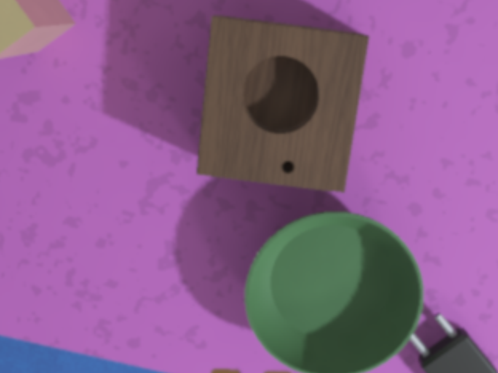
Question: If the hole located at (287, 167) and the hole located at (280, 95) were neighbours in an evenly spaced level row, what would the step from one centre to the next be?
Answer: ~0.04 metres

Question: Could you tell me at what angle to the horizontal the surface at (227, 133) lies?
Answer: ~0°

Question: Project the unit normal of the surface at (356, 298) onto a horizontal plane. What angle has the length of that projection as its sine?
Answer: ~0°

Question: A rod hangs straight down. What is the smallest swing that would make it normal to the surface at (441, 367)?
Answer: ~1°

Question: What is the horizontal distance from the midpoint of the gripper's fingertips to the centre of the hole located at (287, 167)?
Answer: ~0.01 metres

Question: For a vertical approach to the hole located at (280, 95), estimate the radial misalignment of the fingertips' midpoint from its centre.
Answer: ~0.03 metres

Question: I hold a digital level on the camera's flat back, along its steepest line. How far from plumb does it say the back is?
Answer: ~76°

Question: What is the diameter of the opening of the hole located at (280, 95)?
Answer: ~0.04 metres

